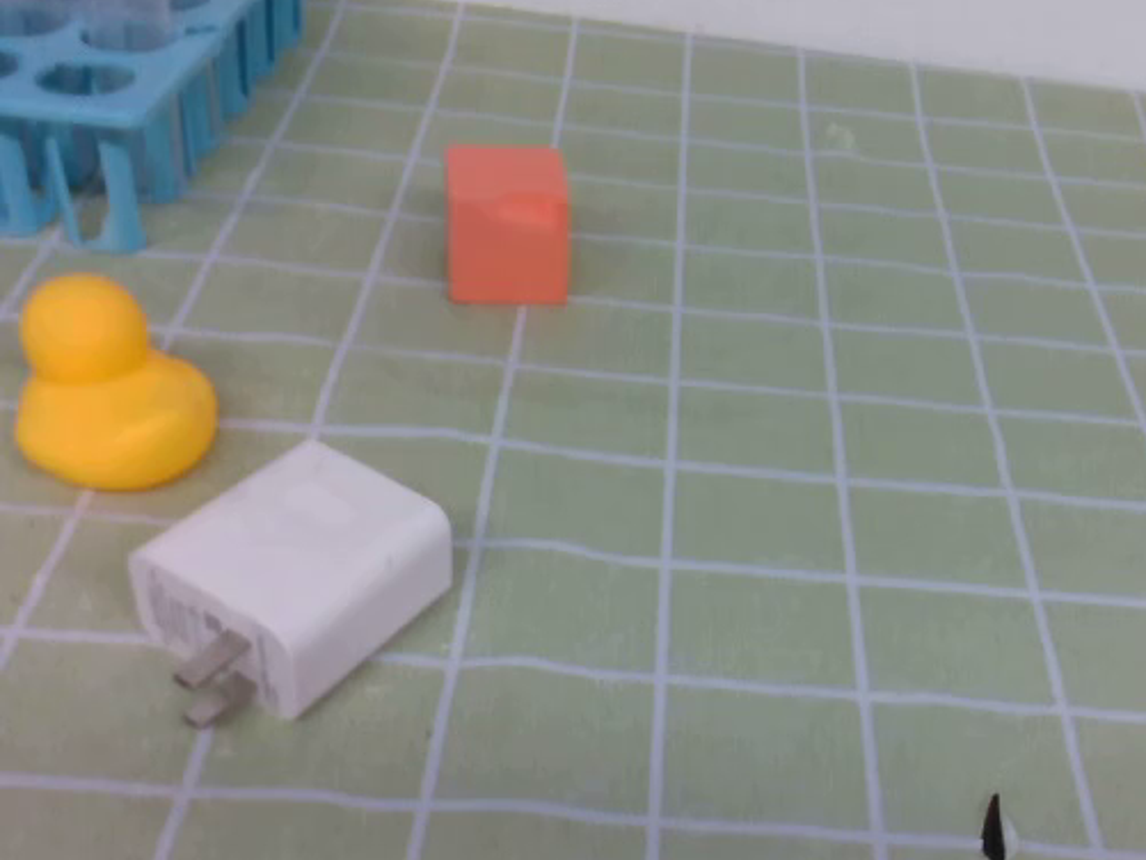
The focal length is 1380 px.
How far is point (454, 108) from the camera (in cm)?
54.1
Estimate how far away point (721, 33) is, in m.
0.617
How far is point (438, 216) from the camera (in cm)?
48.3
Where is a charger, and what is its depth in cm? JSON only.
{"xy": [291, 577], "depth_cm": 30.2}
